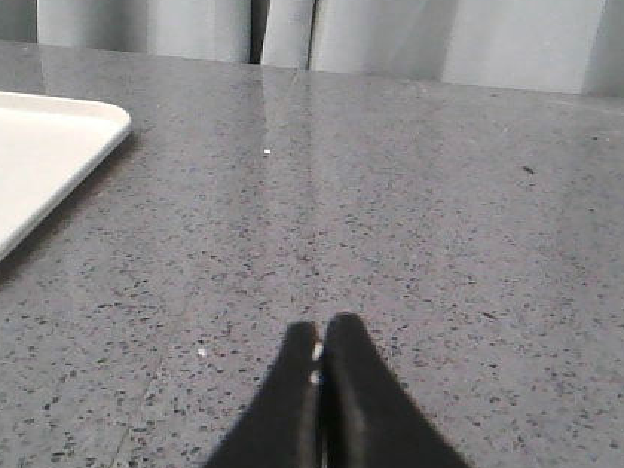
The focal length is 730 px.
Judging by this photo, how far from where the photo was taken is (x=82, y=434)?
9.22 inches

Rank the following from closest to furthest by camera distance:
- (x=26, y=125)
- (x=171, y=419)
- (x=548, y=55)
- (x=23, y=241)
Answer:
(x=171, y=419) < (x=23, y=241) < (x=26, y=125) < (x=548, y=55)

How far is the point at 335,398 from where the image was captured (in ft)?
0.299

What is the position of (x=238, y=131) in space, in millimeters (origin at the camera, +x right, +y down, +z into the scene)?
(-49, -68, 481)

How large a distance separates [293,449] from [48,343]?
215mm

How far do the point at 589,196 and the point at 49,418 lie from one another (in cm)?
31.5

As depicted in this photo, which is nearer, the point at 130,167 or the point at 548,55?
the point at 130,167

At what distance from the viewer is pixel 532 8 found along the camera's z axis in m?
0.607

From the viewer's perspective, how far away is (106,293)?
30.3cm

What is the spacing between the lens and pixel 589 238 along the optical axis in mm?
377

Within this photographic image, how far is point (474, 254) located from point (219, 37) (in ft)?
1.185

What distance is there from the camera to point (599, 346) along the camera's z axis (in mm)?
294

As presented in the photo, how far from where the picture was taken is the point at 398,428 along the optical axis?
8.2 cm

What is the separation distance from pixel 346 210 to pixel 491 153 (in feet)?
0.461

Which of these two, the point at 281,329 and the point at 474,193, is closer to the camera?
the point at 281,329

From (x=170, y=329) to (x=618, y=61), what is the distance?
503 millimetres

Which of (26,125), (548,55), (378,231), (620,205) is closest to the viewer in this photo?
(378,231)

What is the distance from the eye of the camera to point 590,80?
61.6 centimetres

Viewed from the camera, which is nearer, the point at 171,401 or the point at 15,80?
the point at 171,401

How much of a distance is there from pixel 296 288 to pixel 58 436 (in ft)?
0.377

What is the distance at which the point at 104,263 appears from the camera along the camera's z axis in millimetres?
323

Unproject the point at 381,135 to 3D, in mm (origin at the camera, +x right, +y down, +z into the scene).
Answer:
(47, -66, 491)

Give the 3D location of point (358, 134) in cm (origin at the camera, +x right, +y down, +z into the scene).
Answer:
(3.2, -6.7, 49.1)
